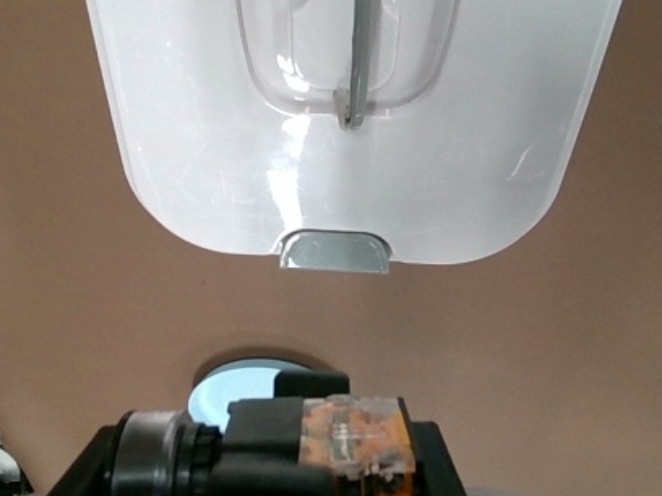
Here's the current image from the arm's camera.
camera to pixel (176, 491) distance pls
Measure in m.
0.134 m
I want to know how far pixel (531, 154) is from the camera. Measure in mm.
324 mm
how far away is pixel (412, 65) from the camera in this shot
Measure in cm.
29.4 cm
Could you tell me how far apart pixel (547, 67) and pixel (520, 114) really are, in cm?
2.6 cm
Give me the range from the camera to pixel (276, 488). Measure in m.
0.128 m
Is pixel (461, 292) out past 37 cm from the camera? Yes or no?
Yes
